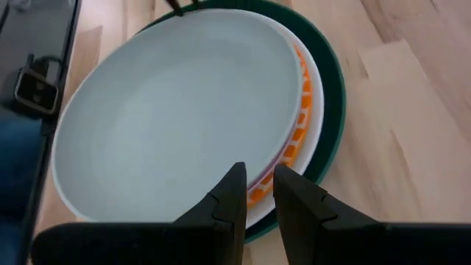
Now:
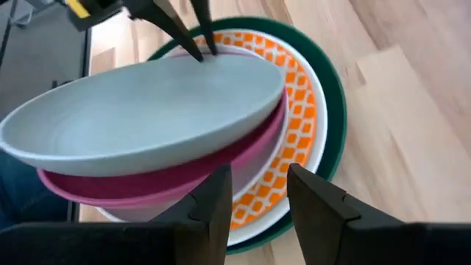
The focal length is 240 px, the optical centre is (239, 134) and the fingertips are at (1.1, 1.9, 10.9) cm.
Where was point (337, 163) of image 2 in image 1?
[331, 160]
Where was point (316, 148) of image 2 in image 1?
[309, 142]
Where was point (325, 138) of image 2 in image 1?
[319, 133]
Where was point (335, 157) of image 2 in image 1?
[330, 154]
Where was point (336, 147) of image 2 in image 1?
[331, 143]
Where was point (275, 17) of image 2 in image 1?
[275, 3]
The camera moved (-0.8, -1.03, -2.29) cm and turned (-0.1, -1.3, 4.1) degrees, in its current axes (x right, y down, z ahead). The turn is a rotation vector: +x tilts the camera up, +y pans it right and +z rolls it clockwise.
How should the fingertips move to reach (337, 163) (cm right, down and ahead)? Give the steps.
Match in image 1: (331, 160)
Lens distortion: small
Without the rotation = (331, 160) rotated by (0.1, 1.3, -4.1) degrees = (339, 153)
Parallax in y = 153 - 163 = -10 px
Pixels from centre = 153 - 134 = 19 px
Depth = (focal length * move down - pixels from centre * move ahead) / parallax = (240 * (-1.03) - 19 * (-2.29)) / (-10) = (-247.2 - (-43.51)) / (-10) = -203.69 / (-10) = 20.4 cm
Right of the camera = (x - centre x) * depth / focal length = (337 - 239) * 20.4 / 240 = 8.3 cm
Down from the camera = (y - centre y) * depth / focal length = (163 - 134) * 20.4 / 240 = 2.5 cm
Offset = (right, down, depth) - fingertips = (8.3, 2.5, 20.4) - (1.1, 1.9, 10.9) = (7.2, 0.6, 9.5) cm
Is that point where the fingertips would close? no
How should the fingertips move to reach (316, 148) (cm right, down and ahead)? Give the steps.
Match in image 1: (309, 142)
Lens distortion: small
Without the rotation = (309, 142) rotated by (0.1, 1.3, -4.1) degrees = (315, 136)
Parallax in y = 136 - 148 = -12 px
Pixels from centre = 136 - 134 = 2 px
Depth = (focal length * move down - pixels from centre * move ahead) / parallax = (240 * (-1.03) - 2 * (-2.29)) / (-12) = (-247.2 - (-4.58)) / (-12) = -242.62 / (-12) = 20.2 cm
Right of the camera = (x - centre x) * depth / focal length = (316 - 239) * 20.2 / 240 = 6.5 cm
Down from the camera = (y - centre y) * depth / focal length = (148 - 134) * 20.2 / 240 = 1.2 cm
Offset = (right, down, depth) - fingertips = (6.5, 1.2, 20.2) - (1.1, 1.9, 10.9) = (5.4, -0.7, 9.3) cm
Is that point where the fingertips would close? no
